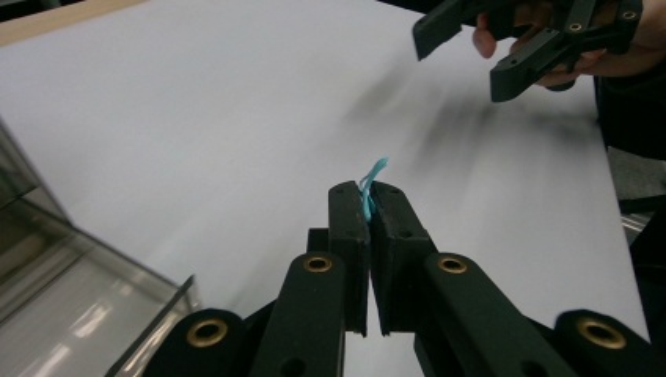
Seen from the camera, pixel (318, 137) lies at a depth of 10.2 inches.
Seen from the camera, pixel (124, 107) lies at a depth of 10.1 inches.
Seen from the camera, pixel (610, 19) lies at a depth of 6.9 inches.
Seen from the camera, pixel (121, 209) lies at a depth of 7.6 inches.
